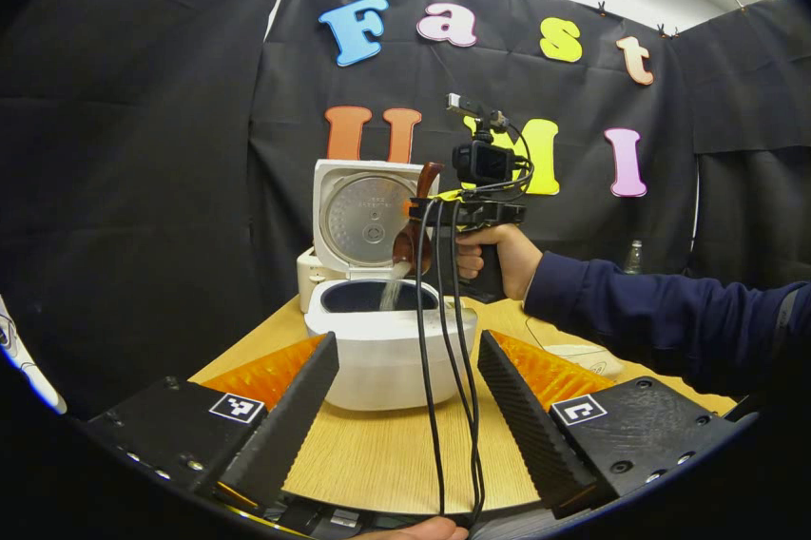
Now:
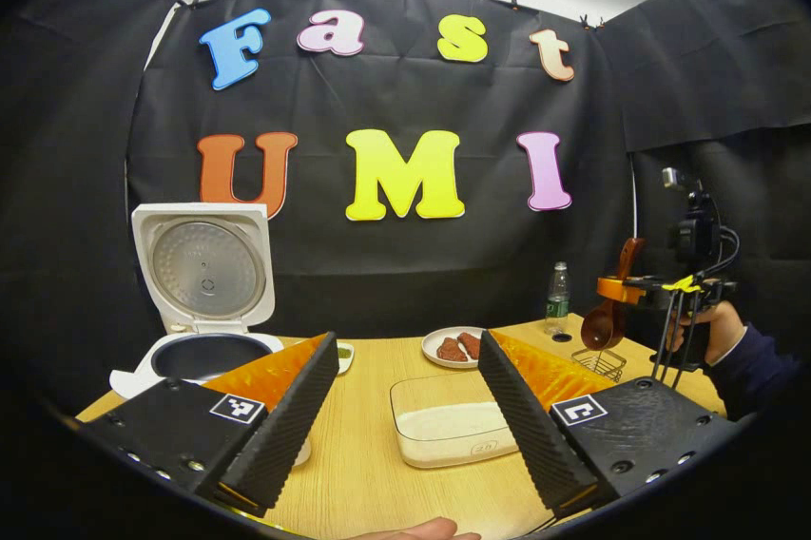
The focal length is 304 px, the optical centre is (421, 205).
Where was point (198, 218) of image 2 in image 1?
[378, 173]
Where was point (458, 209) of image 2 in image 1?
[554, 188]
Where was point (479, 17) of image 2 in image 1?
[574, 21]
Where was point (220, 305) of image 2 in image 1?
[379, 253]
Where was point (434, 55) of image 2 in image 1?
[537, 53]
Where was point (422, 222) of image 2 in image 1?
[524, 197]
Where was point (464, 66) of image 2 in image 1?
[563, 64]
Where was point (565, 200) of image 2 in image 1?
[641, 189]
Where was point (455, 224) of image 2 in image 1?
[550, 201]
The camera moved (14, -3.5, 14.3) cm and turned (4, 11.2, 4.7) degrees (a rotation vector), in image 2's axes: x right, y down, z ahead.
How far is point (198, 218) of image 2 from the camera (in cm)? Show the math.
Match in image 1: (378, 173)
Lens distortion: too large to triangulate
Depth by eye: about 33.8 cm
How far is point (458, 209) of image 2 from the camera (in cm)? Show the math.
Match in image 1: (554, 188)
Lens distortion: too large to triangulate
Depth by eye: about 83.6 cm
